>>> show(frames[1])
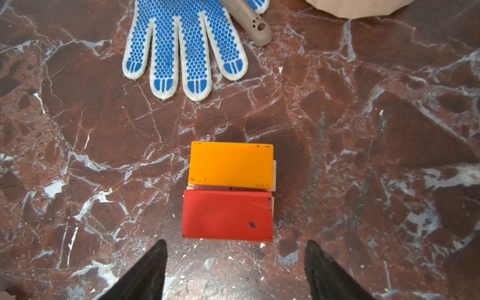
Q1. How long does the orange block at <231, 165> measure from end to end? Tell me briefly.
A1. 5.8 centimetres or so.

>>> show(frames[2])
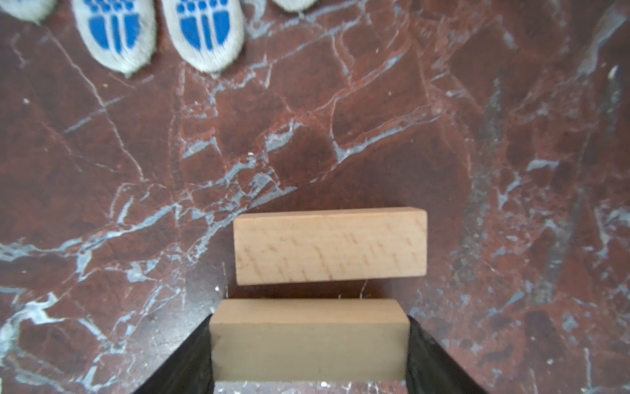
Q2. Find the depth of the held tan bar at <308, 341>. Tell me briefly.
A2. 8.1 centimetres, roughly.

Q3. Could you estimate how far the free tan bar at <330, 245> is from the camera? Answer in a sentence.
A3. It's about 8.6 centimetres away.

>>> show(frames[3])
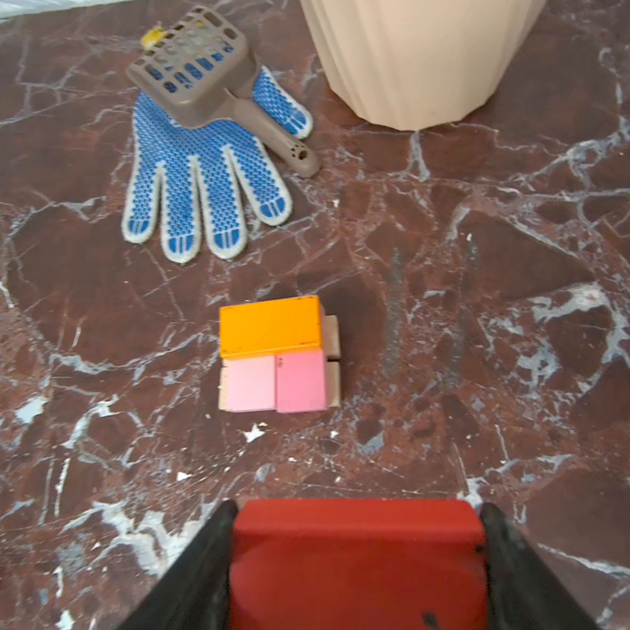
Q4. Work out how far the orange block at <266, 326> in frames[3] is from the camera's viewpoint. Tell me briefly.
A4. 20.7 centimetres, roughly.

